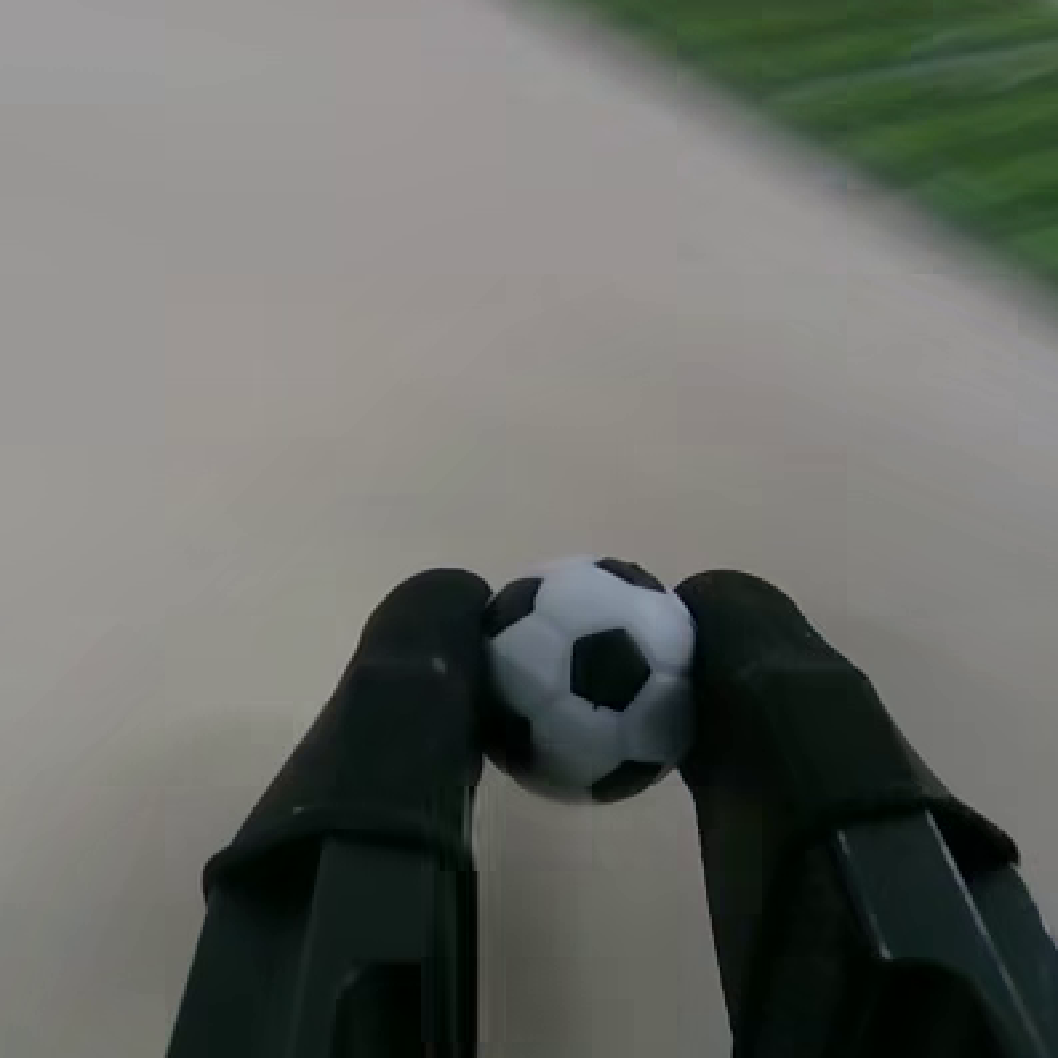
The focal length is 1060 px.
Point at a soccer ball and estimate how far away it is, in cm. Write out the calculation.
Position in the image: (584, 672)
Edge pixels: (590, 560), (590, 800)
Apparent size = 800 − 560 = 240 px
Real size ≈ 2.0 cm
Distance from the camera = focal length × real size ÷ apparent size = 1060 × 2.0 ÷ 240 = 8.8 cm
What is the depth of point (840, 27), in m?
0.300
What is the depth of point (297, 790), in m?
0.066
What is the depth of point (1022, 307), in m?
0.203
